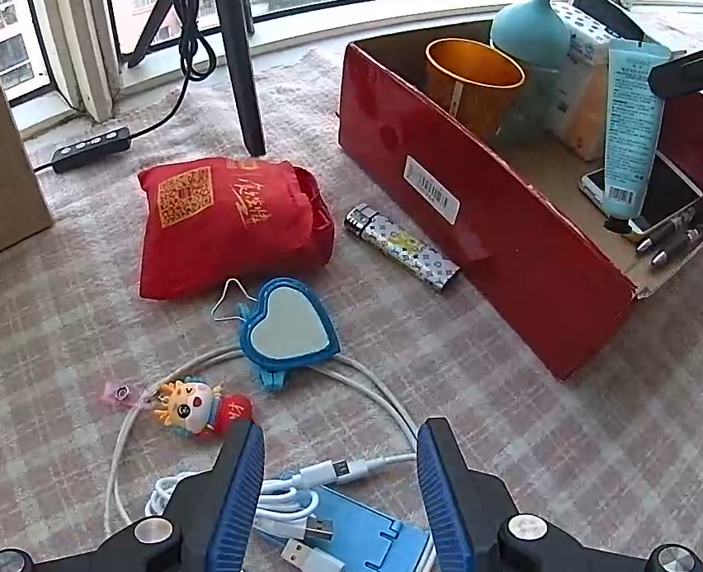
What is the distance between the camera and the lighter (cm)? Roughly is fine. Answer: 32 cm.
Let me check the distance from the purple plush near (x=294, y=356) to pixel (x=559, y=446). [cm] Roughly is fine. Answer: Not found.
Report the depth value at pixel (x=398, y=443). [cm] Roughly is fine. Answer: 25 cm.
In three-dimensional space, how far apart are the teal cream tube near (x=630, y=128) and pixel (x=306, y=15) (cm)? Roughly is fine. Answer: 40 cm.
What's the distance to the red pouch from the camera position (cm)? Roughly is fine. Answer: 28 cm.
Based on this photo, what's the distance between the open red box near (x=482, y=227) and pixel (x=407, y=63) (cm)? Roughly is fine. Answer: 16 cm.
